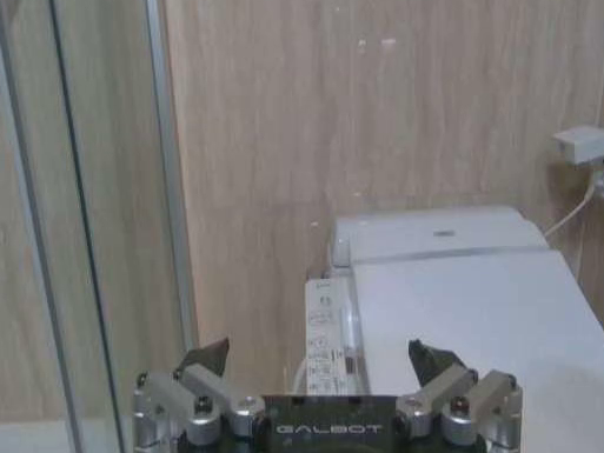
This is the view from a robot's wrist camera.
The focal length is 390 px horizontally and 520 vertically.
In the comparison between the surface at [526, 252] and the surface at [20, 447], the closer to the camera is the surface at [526, 252].
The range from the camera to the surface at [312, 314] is 719 mm.
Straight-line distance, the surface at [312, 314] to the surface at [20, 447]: 959 mm.
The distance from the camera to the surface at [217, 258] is 1028 mm.
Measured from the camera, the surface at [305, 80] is 943 mm away.
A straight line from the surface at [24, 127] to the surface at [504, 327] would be 913 mm long.
